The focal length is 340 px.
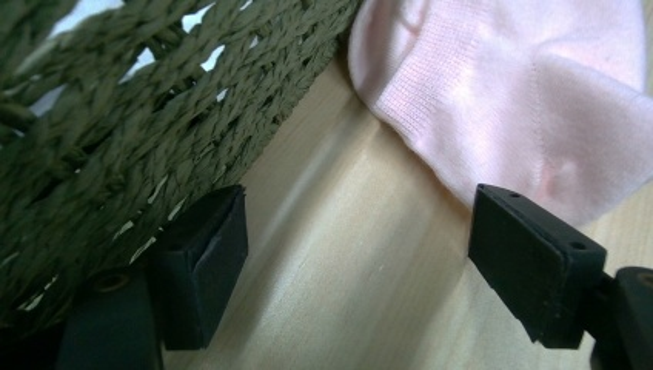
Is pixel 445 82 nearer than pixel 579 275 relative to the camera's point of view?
No

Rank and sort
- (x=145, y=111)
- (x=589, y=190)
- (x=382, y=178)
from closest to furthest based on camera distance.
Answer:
(x=145, y=111) → (x=589, y=190) → (x=382, y=178)

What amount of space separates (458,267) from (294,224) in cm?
5.4

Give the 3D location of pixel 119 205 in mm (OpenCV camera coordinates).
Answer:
(-43, 4, 69)

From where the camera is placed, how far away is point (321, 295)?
0.331ft

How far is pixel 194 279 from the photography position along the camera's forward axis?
0.203 ft

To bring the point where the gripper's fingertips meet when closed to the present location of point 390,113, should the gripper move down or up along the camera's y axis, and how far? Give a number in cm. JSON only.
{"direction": "up", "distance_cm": 3.1}

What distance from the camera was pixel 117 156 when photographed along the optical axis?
62 mm

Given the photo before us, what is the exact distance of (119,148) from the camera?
0.200ft

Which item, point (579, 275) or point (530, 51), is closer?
point (579, 275)

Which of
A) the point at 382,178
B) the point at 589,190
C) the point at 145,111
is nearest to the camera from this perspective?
the point at 145,111

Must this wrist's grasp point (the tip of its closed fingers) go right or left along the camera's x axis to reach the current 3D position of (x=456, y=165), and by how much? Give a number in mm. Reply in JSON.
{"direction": "right", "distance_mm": 31}

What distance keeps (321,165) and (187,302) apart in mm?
67

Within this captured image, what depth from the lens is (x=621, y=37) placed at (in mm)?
100

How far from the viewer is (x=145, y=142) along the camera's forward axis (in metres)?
0.066

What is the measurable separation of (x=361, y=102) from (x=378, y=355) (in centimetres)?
8.8

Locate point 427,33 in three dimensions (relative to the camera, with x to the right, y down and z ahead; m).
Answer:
(0.034, -0.051, 0.111)

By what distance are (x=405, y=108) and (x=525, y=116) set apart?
0.116 ft

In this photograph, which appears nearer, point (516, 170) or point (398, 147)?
point (516, 170)

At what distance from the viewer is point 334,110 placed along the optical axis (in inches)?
5.02

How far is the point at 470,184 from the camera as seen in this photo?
10.2 centimetres

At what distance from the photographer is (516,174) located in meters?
0.100

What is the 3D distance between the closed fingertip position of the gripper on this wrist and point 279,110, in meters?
0.042

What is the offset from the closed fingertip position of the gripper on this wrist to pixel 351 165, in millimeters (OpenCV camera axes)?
(-1, -14, 5)

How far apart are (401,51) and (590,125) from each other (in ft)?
0.196

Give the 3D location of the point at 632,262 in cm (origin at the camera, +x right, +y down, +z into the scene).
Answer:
(10.2, 2.6, 11.1)

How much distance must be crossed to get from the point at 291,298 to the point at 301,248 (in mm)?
15
